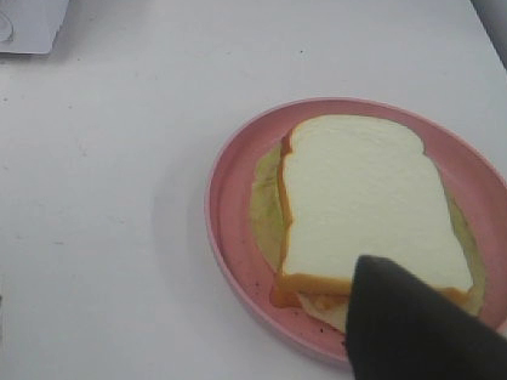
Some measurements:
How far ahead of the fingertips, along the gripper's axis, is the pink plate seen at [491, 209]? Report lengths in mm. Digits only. 265
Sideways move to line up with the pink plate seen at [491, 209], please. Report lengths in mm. right 220
